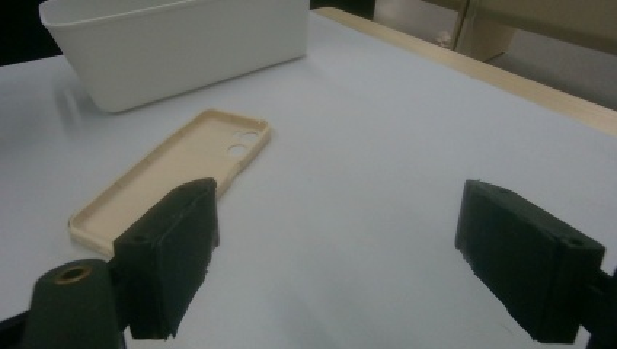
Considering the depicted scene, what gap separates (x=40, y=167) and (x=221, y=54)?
0.206 metres

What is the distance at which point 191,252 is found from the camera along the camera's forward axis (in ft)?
0.256

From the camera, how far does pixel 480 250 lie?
0.284 ft

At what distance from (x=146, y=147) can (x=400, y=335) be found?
26.2 cm

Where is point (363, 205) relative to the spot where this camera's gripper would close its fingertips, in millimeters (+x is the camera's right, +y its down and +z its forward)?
(33, 17, 127)

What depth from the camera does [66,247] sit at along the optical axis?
21.7 centimetres

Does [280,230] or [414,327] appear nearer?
[414,327]

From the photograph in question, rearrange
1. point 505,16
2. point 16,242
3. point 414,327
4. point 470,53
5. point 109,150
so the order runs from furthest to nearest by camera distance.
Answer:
point 470,53 → point 505,16 → point 109,150 → point 16,242 → point 414,327

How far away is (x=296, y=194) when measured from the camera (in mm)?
249

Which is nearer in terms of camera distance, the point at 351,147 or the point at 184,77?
the point at 351,147

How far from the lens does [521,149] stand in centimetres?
28.3

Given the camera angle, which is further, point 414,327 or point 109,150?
point 109,150

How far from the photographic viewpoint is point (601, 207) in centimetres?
23.2

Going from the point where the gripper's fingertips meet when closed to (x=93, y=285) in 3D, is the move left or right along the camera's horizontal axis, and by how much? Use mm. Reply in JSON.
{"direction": "left", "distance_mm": 48}

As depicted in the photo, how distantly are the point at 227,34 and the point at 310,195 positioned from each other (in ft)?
0.711

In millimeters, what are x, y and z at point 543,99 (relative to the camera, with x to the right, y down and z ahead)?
(287, -91, 382)

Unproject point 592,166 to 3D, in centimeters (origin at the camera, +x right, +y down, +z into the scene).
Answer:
(24.0, -0.7, 26.4)

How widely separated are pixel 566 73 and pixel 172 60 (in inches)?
89.37

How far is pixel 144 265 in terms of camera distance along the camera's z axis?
6.3 cm

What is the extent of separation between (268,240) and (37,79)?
0.393 meters

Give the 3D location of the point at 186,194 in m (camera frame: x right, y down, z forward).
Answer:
(-0.033, 0.005, 0.086)

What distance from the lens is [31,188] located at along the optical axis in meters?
0.259

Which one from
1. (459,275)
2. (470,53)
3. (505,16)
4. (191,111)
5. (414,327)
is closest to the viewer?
(414,327)

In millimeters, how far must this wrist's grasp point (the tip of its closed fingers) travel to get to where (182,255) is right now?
56

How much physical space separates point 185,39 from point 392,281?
0.302 meters

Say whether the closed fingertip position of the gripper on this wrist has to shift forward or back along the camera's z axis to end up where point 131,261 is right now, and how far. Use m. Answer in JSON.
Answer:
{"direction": "back", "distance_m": 0.049}

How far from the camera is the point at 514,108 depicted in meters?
0.332
